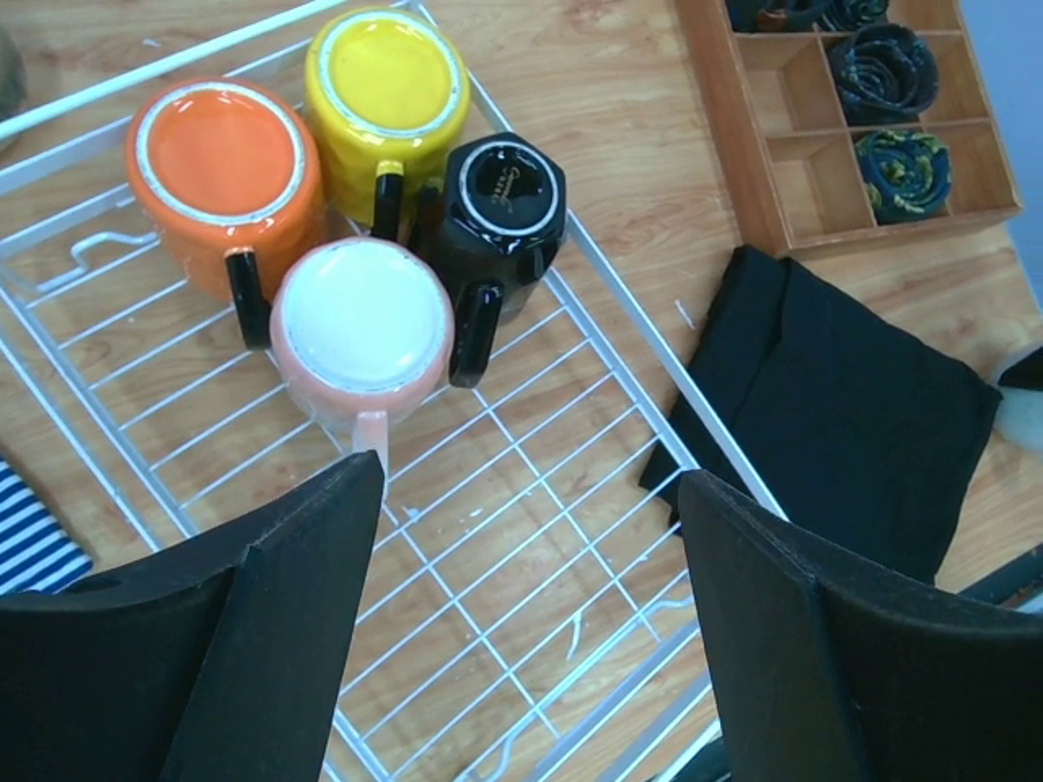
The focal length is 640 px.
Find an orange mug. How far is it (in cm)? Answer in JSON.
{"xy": [222, 158], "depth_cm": 28.3}
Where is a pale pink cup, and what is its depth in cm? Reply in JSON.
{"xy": [360, 313], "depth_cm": 28.6}
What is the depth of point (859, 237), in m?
0.494
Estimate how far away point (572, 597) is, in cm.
43.2
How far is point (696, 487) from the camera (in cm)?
13.5
